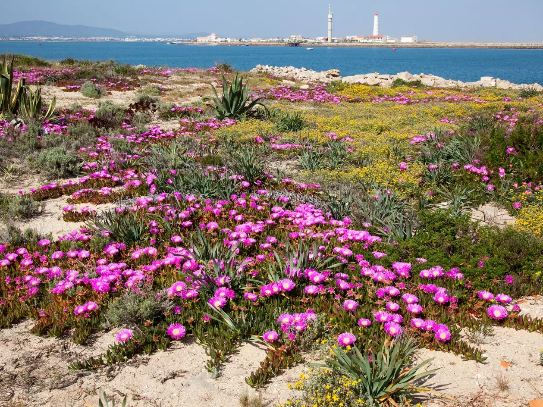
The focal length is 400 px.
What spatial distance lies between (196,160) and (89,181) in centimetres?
195

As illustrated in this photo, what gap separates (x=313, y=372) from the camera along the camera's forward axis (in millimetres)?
2791

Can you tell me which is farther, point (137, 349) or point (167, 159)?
point (167, 159)

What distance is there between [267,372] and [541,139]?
6.96 m

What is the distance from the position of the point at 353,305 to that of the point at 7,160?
7.61 metres

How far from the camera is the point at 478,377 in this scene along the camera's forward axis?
9.32 feet

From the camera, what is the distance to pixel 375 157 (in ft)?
26.6

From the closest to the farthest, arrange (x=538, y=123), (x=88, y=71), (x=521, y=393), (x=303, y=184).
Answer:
(x=521, y=393)
(x=303, y=184)
(x=538, y=123)
(x=88, y=71)

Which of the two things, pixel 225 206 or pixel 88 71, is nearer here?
pixel 225 206

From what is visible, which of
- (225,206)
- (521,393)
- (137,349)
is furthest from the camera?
(225,206)

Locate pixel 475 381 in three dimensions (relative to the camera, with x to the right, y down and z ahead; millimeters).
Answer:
(1441, 1257, 2799)

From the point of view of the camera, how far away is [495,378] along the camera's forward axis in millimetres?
2820

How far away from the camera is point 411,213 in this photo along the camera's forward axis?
5.51 meters

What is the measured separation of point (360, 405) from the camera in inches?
98.0

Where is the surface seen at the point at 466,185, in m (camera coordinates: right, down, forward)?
(3.22, -0.30, 6.59)

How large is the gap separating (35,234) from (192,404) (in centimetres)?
332

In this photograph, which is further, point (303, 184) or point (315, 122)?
point (315, 122)

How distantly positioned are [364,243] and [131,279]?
99.3 inches

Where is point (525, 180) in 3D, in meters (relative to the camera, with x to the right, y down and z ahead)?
(4.31, -0.40, 6.73)

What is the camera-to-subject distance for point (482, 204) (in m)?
6.30

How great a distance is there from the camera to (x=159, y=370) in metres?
3.01

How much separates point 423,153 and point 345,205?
3.19m

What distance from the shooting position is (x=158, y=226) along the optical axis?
16.3 feet
